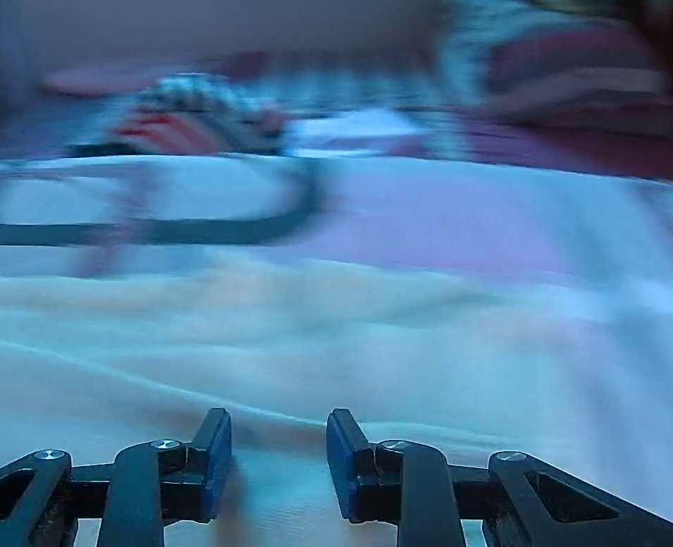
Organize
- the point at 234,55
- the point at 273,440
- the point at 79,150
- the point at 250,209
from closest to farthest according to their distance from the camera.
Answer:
the point at 273,440
the point at 250,209
the point at 79,150
the point at 234,55

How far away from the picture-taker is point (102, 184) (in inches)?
11.82

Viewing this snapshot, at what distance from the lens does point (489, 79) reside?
1.128 m

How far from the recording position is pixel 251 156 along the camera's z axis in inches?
12.78

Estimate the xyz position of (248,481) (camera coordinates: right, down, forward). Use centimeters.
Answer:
(-2.5, 6.0, 14.2)

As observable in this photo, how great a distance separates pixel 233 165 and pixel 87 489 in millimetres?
260

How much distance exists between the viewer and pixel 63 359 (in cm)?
17.9

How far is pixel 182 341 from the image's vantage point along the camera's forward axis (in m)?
0.190

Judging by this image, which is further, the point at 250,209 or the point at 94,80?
the point at 94,80

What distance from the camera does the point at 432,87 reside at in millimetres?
1315

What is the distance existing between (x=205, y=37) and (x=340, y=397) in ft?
5.757

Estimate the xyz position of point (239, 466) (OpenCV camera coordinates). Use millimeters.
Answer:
(-28, 57, 146)

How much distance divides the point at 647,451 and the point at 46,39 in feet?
6.770

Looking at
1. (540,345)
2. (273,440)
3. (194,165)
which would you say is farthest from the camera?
(194,165)

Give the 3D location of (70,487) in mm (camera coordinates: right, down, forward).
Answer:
(-44, 36, 75)

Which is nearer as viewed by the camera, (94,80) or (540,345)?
(540,345)

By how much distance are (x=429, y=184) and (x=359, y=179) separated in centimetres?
4.0

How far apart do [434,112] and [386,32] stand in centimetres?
66.8

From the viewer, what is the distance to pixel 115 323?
0.649 ft

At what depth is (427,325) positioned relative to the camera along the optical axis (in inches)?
7.71

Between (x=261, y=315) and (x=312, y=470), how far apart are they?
0.073 m

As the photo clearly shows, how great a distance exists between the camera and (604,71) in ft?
3.284

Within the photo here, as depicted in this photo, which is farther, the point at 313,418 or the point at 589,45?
the point at 589,45
